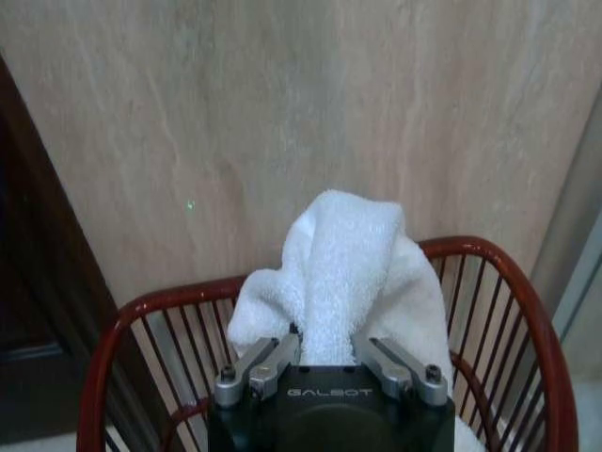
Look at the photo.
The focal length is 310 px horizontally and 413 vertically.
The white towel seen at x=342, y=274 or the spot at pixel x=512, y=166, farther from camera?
the spot at pixel x=512, y=166
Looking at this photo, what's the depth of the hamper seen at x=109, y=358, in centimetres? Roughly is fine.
roughly 28 centimetres
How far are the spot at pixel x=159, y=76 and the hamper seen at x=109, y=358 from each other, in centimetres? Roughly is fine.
roughly 20 centimetres
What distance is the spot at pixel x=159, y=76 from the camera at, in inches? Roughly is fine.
roughly 9 inches
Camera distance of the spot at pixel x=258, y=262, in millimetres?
roughly 315 millimetres
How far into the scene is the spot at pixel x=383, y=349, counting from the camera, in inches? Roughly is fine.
roughly 6 inches
